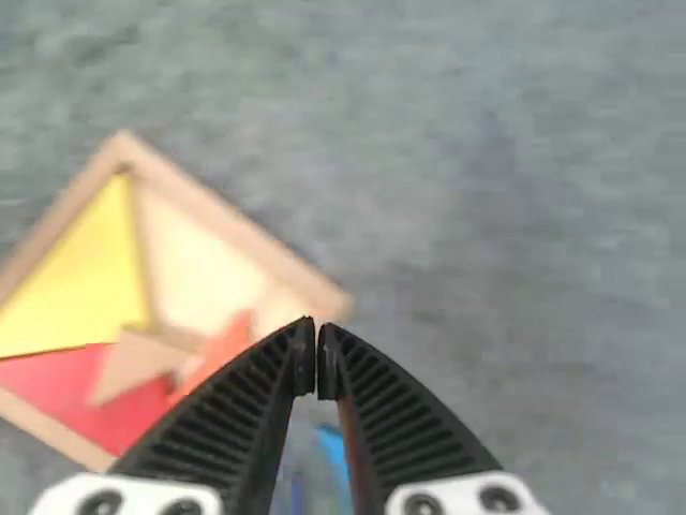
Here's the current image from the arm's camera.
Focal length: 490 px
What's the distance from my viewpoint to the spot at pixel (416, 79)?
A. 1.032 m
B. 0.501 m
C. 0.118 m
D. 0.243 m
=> D
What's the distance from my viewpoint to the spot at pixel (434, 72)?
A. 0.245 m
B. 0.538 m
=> A
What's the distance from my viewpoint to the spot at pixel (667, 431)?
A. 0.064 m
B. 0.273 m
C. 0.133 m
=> B
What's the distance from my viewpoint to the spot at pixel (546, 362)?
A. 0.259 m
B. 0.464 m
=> A
